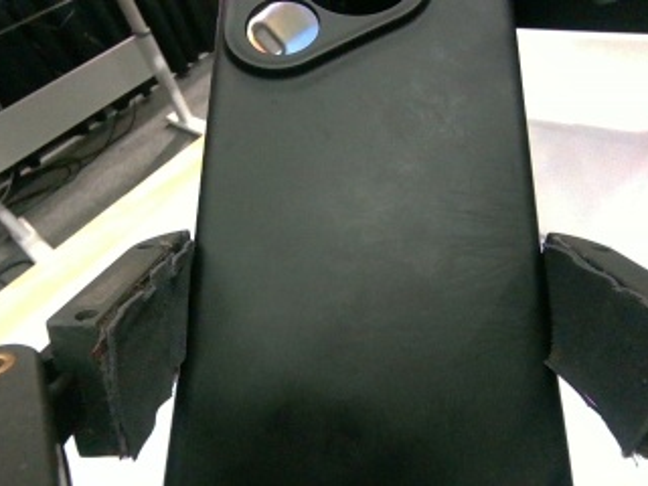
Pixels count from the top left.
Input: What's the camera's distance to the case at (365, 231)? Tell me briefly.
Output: 8.7cm from the camera.
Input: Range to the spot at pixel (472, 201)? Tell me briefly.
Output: Close to 8.9cm.
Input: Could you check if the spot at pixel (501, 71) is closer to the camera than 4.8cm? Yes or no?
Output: No.
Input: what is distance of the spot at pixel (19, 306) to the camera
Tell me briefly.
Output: Around 39.7cm.
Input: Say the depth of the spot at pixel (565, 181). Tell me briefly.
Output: The camera is 24.5cm from the spot at pixel (565, 181).
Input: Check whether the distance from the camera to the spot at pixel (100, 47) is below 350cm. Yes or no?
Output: Yes.
